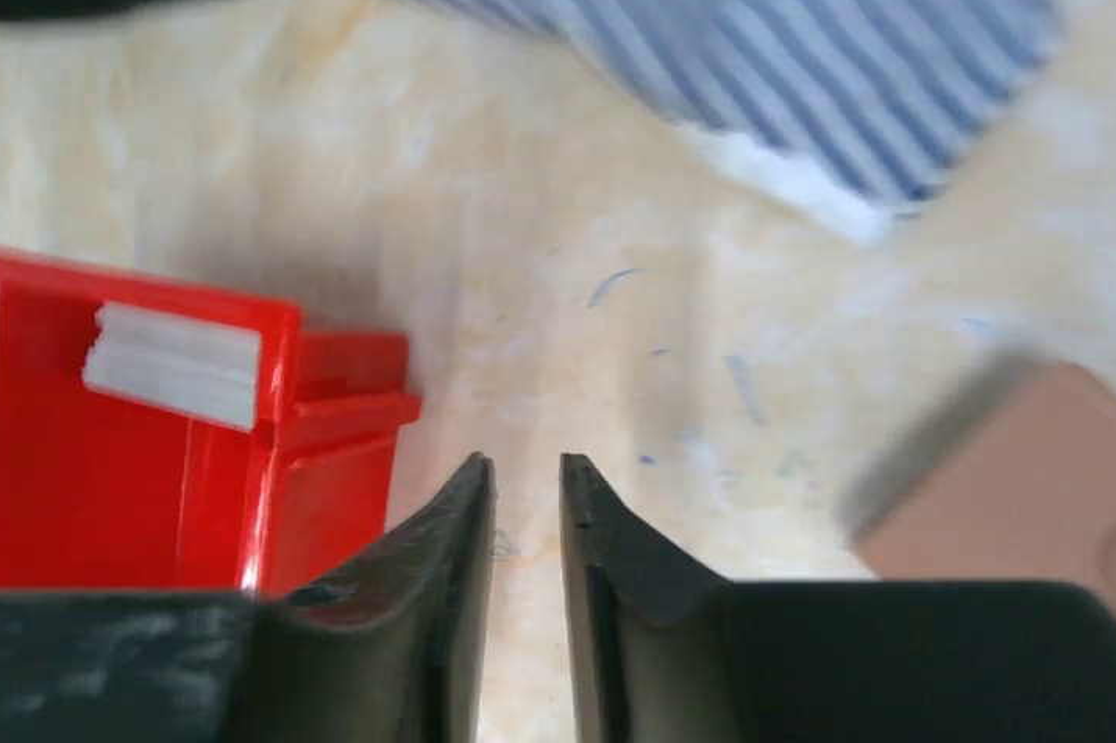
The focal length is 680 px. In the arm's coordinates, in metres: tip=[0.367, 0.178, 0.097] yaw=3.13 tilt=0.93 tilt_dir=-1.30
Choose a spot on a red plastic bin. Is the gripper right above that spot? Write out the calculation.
Red plastic bin: at (130, 494)
Where the gripper would land: (528, 465)
Offset right in the picture ≈ -0.189 m
Offset up in the picture ≈ -0.027 m
Picture right, in the arm's axes = (cos(yaw), sin(yaw)) = (cos(3.13), sin(3.13)) = (-1.000, 0.012)
Picture up, in the arm's axes = (-sin(yaw), cos(yaw)) = (-0.012, -1.000)
Move = offset right × picture right + offset up × picture up = -0.189 × (-1.000, 0.012) + (-0.027) × (-0.012, -1.000) = (0.189, 0.025) m
Target = tip + move = (0.367, 0.178) + (0.189, 0.025) = (0.556, 0.203) m
Distance to move = √(0.189² + 0.025²) = 0.191 m
Lined up (within 0.02 m)? 0.191 ≥ 0.02, so no
